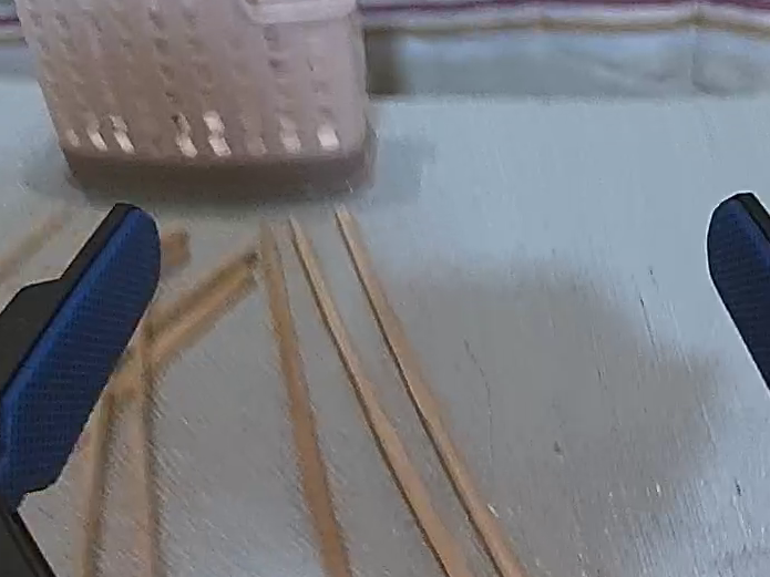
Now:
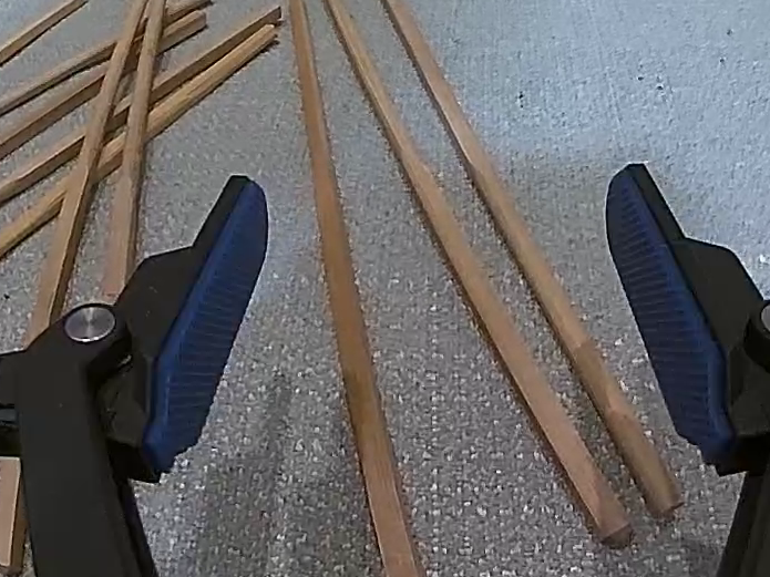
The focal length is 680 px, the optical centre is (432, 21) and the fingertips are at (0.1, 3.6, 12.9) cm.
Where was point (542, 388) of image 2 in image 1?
out of view
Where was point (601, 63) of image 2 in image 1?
[539, 306]
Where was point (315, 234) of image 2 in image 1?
[297, 472]
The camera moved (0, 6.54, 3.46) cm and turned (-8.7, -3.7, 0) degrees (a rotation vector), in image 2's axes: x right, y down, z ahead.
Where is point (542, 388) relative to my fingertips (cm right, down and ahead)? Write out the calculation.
In image 1: out of view, so can't triangulate
Depth by eye ≈ 13.8 cm
Right of the camera ≈ 2.5 cm
Down from the camera ≈ 8.4 cm
From the fingertips = (right, down, depth) − fingertips = (2.5, 8.4, 13.8) − (0.1, 3.6, 12.9) = (2.4, 4.8, 0.9) cm
Between the fingers? no
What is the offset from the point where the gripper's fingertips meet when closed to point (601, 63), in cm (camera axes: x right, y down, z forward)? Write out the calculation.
In image 1: (539, 306)
Lens distortion: too large to triangulate
Depth by eye ≈ 24.6 cm
Right of the camera = (x − centre x) × depth / focal length = (601 − 432) × 24.6 / 680 = 6.1 cm
Down from the camera = (y − centre y) × depth / focal length = (63 − 21) × 24.6 / 680 = 1.5 cm
From the fingertips = (right, down, depth) − fingertips = (6.1, 1.5, 24.6) − (0.1, 3.6, 12.9) = (6.0, -2.1, 11.7) cm
Between the fingers? no
